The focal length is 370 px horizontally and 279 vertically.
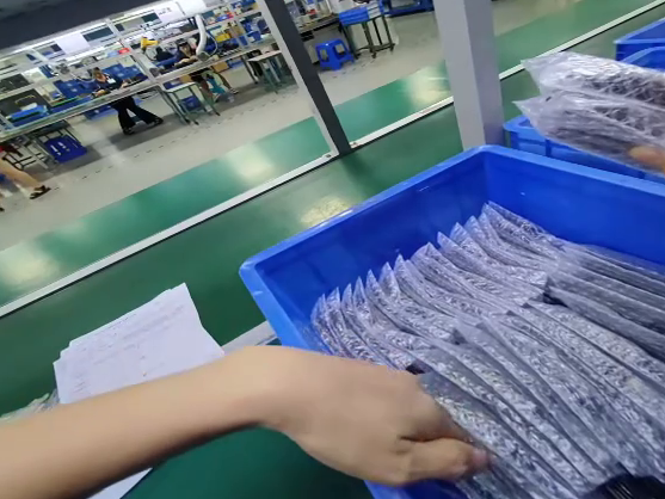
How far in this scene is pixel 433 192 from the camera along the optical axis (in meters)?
0.454

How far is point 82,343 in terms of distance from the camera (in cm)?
63.5

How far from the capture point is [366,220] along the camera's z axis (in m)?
0.436

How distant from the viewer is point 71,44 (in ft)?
13.342

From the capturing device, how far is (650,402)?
1.014 ft

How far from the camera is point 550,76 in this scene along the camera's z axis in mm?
157

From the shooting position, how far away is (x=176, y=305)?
62.9 cm

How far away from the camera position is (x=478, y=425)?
32.0cm

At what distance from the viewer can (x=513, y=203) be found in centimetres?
47.9
